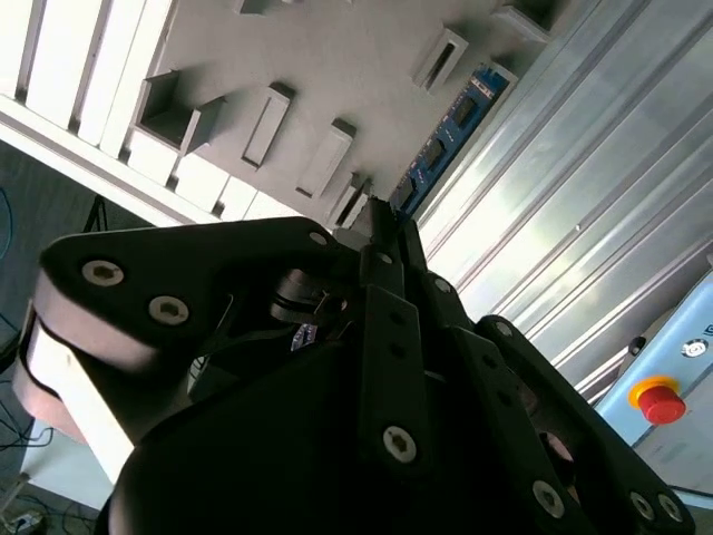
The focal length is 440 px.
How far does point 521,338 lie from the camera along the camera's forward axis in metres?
0.127

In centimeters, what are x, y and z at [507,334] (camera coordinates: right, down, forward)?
(4.3, 2.0, 12.4)

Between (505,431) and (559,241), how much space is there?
0.292 meters

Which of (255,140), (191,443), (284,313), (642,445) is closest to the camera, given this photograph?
(191,443)

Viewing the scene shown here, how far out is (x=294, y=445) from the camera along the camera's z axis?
0.067 metres

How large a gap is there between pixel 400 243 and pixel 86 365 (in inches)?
3.97

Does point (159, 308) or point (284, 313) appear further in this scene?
point (284, 313)

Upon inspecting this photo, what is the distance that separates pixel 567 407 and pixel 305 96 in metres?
0.253

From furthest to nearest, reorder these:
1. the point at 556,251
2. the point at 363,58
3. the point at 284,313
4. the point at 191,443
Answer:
the point at 556,251 > the point at 363,58 > the point at 284,313 > the point at 191,443

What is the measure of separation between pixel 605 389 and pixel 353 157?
31.3cm

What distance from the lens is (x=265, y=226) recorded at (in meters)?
0.113

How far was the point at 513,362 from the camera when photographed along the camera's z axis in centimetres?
11.7

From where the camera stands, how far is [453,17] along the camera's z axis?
0.863ft

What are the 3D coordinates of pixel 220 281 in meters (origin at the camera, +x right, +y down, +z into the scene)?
(-0.028, 0.004, 0.091)

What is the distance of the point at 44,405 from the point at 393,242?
98 millimetres

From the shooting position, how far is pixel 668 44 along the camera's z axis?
0.868 feet

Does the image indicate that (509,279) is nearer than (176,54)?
No

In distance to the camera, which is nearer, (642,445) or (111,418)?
(111,418)

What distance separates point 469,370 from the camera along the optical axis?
0.301 feet

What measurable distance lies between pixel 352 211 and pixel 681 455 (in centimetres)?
36.8

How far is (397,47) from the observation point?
27.4cm

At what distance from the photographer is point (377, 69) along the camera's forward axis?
0.281 metres

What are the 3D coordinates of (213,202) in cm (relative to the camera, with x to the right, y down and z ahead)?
(-11.1, -4.8, 34.6)
